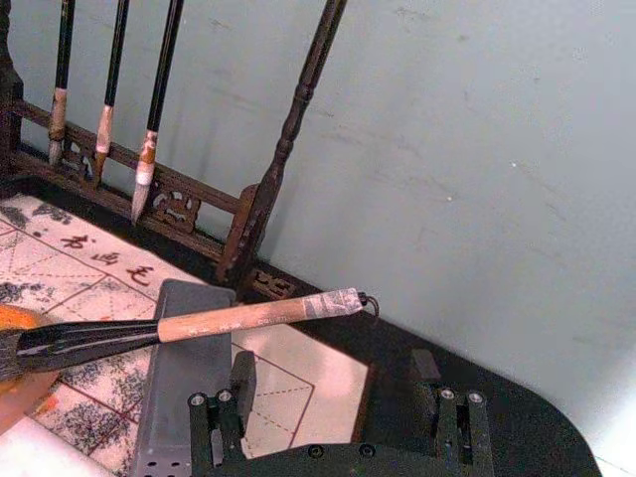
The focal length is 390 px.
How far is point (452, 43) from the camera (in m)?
0.338
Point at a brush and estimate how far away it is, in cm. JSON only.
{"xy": [144, 174], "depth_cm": 31.1}
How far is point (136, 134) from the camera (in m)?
0.461
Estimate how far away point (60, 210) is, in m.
0.401
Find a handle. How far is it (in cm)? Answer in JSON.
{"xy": [341, 302], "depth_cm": 21.8}
